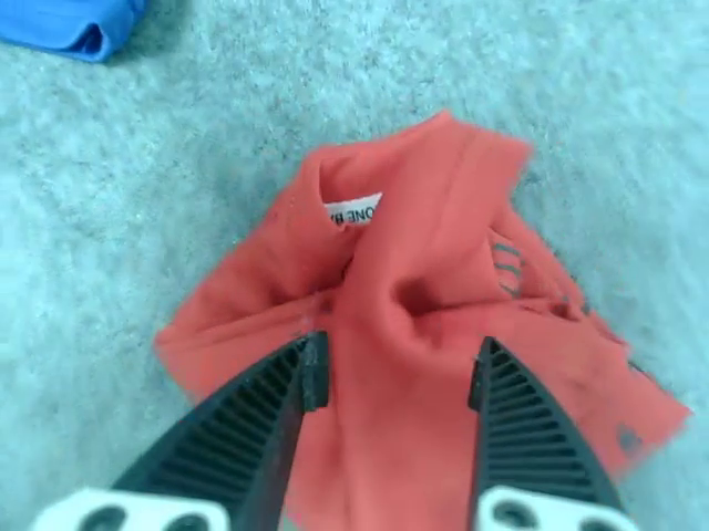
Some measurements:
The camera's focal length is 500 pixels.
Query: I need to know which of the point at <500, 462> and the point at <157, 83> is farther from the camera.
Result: The point at <157, 83>
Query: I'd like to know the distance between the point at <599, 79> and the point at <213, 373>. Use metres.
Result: ~0.175 m
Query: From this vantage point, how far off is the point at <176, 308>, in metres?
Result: ~0.179 m
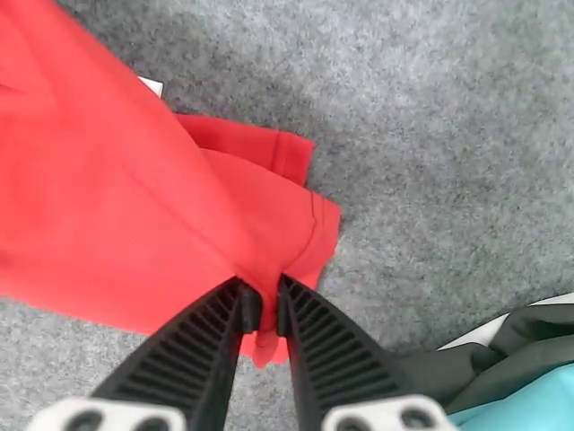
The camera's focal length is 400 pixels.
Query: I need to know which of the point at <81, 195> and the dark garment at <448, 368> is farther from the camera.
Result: The dark garment at <448, 368>
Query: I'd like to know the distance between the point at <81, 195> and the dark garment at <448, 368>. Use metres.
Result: ~0.195 m
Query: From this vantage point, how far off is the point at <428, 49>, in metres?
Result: ~0.199 m
